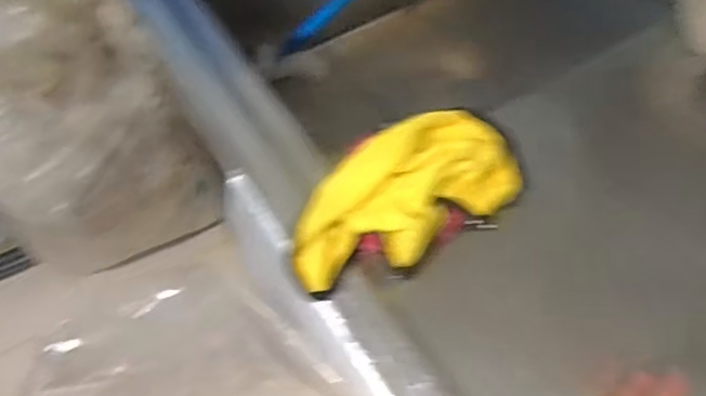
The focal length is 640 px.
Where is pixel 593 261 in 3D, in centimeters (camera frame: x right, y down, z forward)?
(21.1, 5.5, 54.0)

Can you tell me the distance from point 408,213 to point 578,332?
7.48 inches

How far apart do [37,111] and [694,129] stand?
0.906m

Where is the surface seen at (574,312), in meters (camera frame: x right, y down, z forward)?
(0.195, 0.100, 0.542)

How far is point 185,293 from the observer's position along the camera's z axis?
87.0 cm

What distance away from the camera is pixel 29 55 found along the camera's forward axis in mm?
963

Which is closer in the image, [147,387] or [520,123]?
[520,123]

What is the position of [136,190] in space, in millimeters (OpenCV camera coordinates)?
(-390, -13, 1200)

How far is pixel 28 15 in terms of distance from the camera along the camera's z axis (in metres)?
0.935

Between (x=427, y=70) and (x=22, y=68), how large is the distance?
25.40 inches

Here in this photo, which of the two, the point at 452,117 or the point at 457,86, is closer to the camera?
the point at 452,117

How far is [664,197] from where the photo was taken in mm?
538

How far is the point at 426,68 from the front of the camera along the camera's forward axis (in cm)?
115.4

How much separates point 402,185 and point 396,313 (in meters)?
0.105

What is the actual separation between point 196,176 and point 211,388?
61.7 centimetres

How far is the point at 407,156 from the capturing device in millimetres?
533

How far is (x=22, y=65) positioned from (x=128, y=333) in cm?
44.3

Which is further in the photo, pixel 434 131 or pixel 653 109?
pixel 653 109

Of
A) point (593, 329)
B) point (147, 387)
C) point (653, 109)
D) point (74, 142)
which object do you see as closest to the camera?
point (593, 329)

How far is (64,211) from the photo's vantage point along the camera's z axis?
1.112 metres

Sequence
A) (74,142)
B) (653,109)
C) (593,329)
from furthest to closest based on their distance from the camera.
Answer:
(74,142), (653,109), (593,329)

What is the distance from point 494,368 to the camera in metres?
0.549

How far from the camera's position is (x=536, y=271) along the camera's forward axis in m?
0.557
